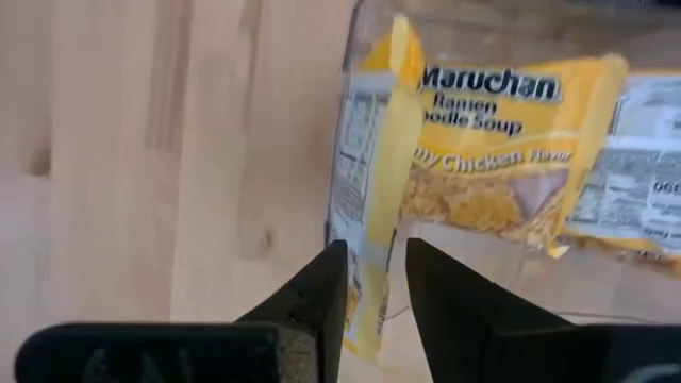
Let me know how far beyond point (545,167) point (464,245) sits along the viewing direction. (Unit: centimetres)
=> Around 8.4 cm.
At what distance from the camera does the upright yellow packet near (366,213) appear (centimetres)?
=> Around 11.6 cm.
distance from camera to point (510,250) (centimetres)?
=> Around 28.5 cm.
So is point (399,292) further from the camera than 40 cm, would you say? Reply YES or NO.
=> NO.
